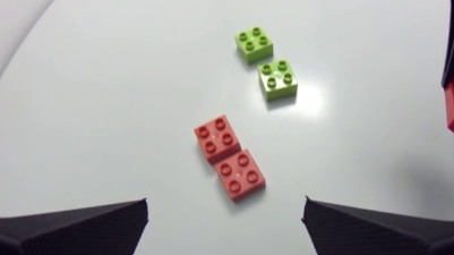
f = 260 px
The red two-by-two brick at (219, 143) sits 218 mm from the camera.
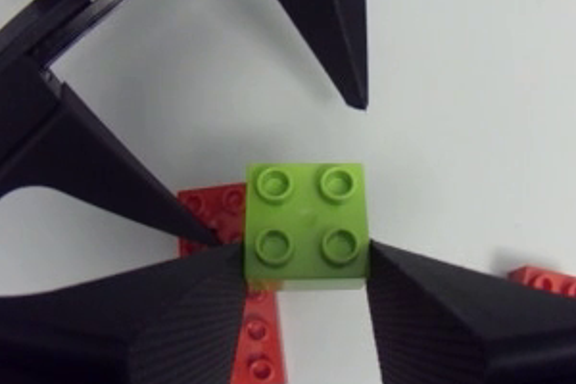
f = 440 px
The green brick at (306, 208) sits 110 mm from the camera.
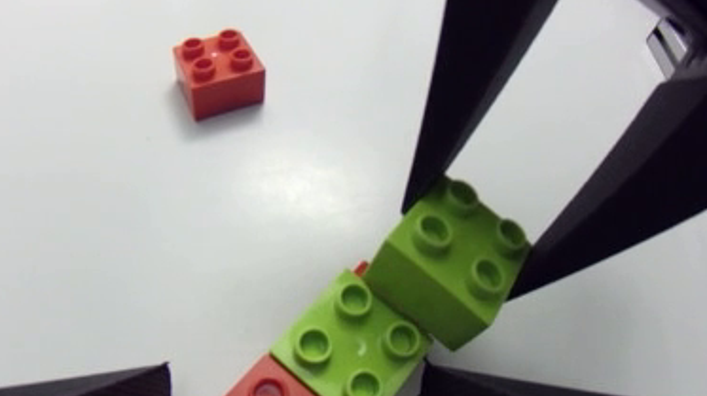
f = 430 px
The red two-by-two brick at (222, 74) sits 156 mm from the camera.
